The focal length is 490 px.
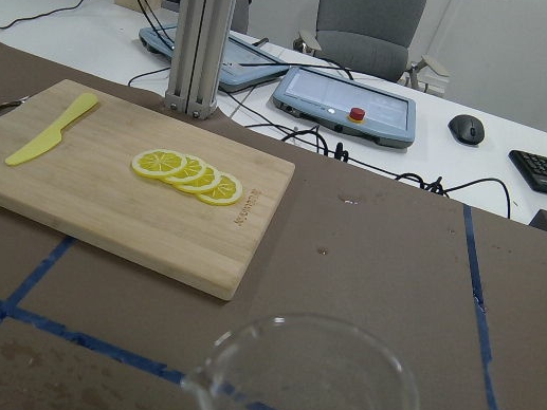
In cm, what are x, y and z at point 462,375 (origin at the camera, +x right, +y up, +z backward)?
(16.5, -15.0, -43.8)

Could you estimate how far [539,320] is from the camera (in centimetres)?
52.5

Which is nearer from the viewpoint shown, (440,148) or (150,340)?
(150,340)

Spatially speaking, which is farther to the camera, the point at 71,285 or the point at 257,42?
the point at 257,42

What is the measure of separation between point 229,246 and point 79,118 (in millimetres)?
258

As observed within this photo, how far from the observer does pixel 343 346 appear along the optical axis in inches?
17.75

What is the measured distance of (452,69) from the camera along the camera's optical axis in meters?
2.457

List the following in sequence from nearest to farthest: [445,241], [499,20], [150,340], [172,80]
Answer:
[150,340] → [445,241] → [172,80] → [499,20]

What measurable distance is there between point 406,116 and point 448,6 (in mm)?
1534

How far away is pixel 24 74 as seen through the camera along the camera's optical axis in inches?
25.93

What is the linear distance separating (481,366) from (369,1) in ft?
5.864

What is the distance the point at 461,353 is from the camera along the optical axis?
46.0 cm

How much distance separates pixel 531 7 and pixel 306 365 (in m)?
2.371

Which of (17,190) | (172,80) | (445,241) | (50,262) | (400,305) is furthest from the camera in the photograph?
(172,80)

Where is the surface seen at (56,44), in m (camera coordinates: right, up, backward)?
(-0.452, 0.335, -0.996)

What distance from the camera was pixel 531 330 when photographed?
510 mm

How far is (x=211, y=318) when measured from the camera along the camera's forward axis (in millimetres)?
416

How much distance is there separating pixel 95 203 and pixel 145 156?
3.74 inches

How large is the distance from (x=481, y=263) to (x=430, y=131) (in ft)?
1.920

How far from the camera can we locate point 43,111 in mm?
565

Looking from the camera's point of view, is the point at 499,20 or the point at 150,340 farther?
the point at 499,20

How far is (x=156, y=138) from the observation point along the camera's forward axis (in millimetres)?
581

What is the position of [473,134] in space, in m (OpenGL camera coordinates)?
(0.443, 0.156, -1.102)
